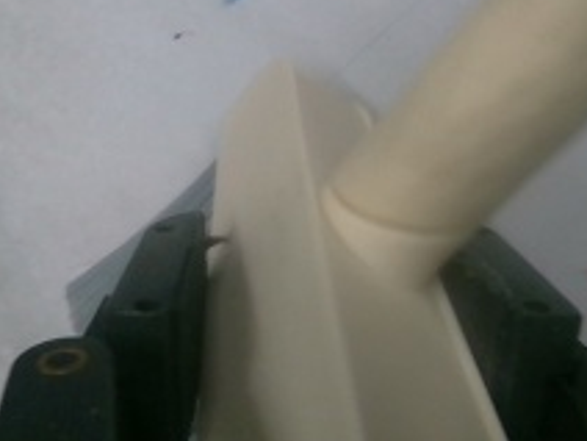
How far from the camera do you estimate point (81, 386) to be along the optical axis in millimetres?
65

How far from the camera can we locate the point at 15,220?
184 mm

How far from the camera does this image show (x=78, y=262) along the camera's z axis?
17.4 cm

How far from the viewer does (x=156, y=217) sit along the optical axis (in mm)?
173

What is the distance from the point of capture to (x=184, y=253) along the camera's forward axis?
0.299ft

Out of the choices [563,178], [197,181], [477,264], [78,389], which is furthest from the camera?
[197,181]

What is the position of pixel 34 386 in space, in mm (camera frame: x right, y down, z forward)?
(-29, 18, 65)

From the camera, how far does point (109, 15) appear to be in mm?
200

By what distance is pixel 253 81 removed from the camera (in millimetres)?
175

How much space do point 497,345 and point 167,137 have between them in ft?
0.41

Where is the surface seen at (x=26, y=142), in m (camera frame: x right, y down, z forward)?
(-0.087, -0.025, 0.192)

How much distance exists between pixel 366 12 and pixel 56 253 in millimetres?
116

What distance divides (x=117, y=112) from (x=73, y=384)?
13.6 cm

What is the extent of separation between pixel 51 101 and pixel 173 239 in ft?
0.41

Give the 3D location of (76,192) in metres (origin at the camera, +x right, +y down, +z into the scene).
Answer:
(-0.067, -0.008, 0.182)

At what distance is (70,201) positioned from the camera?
181 millimetres

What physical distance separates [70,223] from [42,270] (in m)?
0.02

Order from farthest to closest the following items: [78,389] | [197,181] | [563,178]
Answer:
[197,181] > [563,178] > [78,389]

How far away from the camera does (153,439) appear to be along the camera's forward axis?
75 mm

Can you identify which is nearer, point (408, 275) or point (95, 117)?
point (408, 275)

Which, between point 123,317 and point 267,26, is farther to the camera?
point 267,26

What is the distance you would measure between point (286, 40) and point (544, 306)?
126 mm
